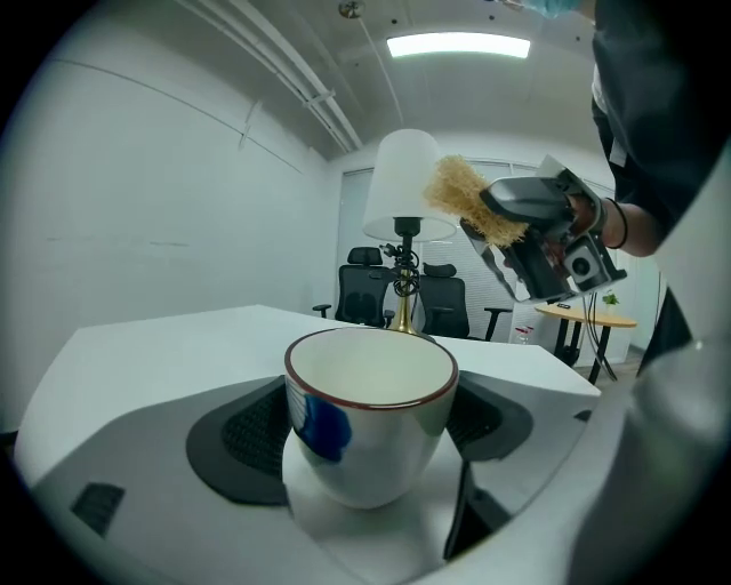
- how much farther is pixel (321, 257) compared to pixel (435, 326)
Tell me briefly.
- Estimated 3.6 ft.
- Which one is closer up, pixel (379, 306) or pixel (359, 178)? Tell me briefly.
- Pretty sure it's pixel (379, 306).
- distance camera pixel (300, 250)
Tell me briefly.
- Pixel (300, 250) sits about 6.4 ft away.
- Compute the norm of the vector from pixel (300, 250) to pixel (334, 259). Tell me briefly.
- Looks like 1.6 ft.
- How far does the camera sit from pixel (334, 259)? Tell me briefly.
- Its depth is about 7.6 ft.
- How far away does pixel (262, 259) sit from the point where this was shot? Tell me briefly.
- 4.9 ft or so.
